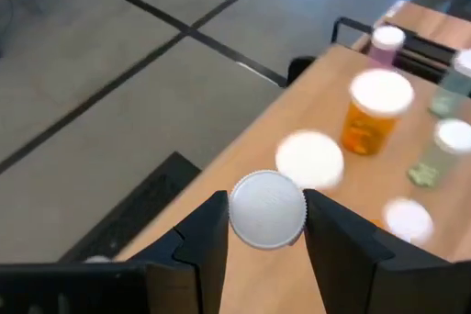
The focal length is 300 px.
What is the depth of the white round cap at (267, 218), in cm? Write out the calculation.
Real size ≈ 2.7 cm
Edges: (264, 170), (270, 248)
Apparent size = √((270 − 264)² + (248 − 170)²) = 78 px
Distance from the camera = focal length × real size ÷ apparent size = 300 × 2.7 ÷ 78 = 10.4 cm
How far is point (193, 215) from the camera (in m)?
0.084
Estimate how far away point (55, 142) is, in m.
1.598
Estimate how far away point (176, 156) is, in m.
0.832
